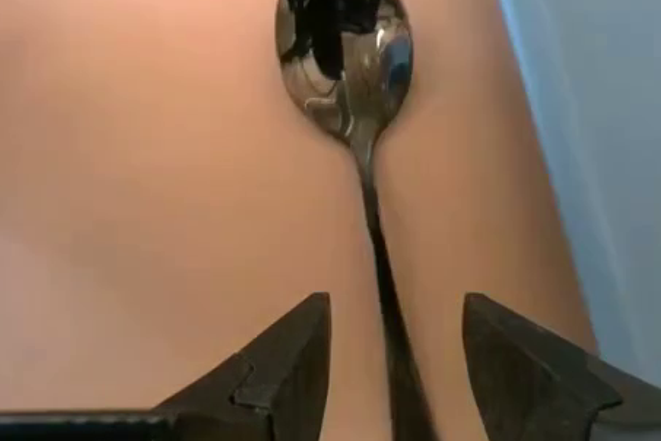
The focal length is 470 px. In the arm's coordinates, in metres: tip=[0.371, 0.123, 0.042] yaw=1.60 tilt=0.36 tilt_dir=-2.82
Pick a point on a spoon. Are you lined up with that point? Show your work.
Spoon: pixel (342, 22)
Spot straight below the gripper: (402, 281)
Gap right in the image ≈ -0.020 m
Gap up in the image ≈ 0.093 m
Image right, in the arm's axes = (cos(yaw), sin(yaw)) = (cos(1.60), sin(1.60)) = (-0.029, 1.000)
Image up, in the arm's axes = (-sin(yaw), cos(yaw)) = (-1.000, -0.029)
Move = gap right × image right + gap up × image up = -0.020 × (-0.029, 1.000) + 0.093 × (-1.000, -0.029) = (-0.092, -0.023) m
New position = tip + move = (0.371, 0.123) + (-0.092, -0.023) = (0.279, 0.100) m
Length of the move = √((-0.092)² + (-0.023)²) = 0.095 m
Lined up (within 0.02 m)? 0.095 ≥ 0.02, so no
